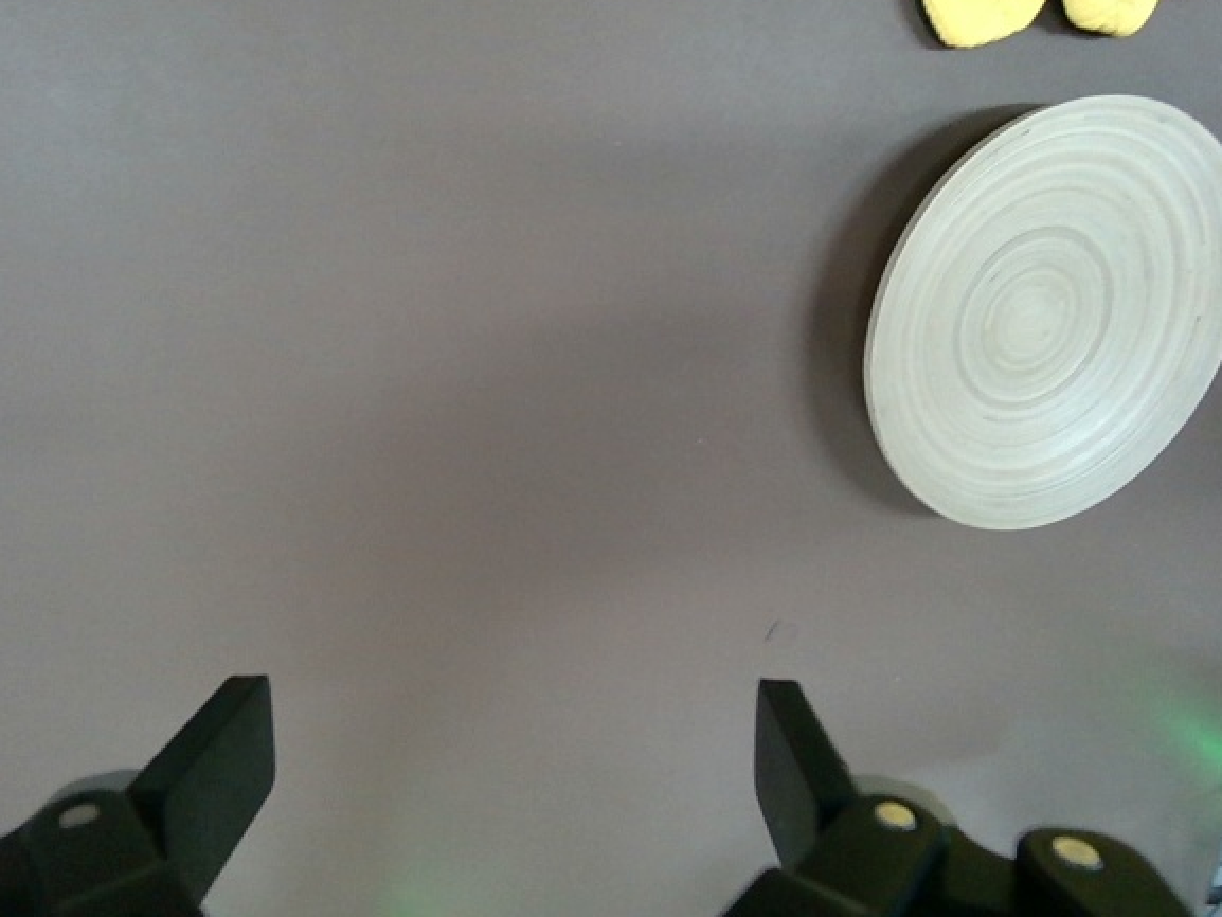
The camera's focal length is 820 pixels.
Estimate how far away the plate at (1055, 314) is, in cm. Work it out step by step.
Actual span ≈ 29.7 cm
Opposite edges: (946, 516), (1164, 104)
Span in the image = √((1164 - 946)² + (516 - 104)²) = 466 px
Distance = focal length × actual span / span in the image = 820 × 29.7 / 466 = 52.3 cm
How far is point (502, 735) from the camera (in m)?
0.603
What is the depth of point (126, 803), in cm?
10.6
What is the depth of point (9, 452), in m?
0.457
